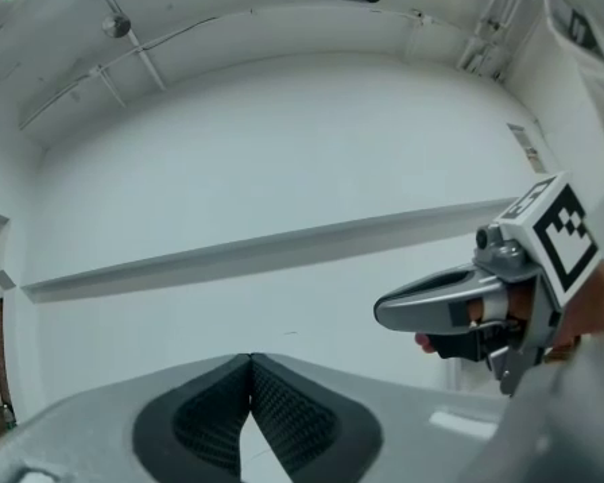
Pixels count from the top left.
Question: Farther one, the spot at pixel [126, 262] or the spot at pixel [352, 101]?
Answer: the spot at pixel [352, 101]

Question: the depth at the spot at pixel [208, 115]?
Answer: 48.6 inches

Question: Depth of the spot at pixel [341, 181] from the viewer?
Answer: 44.3 inches

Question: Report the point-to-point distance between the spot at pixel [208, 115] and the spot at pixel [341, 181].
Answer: 40.8 inches

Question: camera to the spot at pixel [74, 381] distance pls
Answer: 27.5 inches

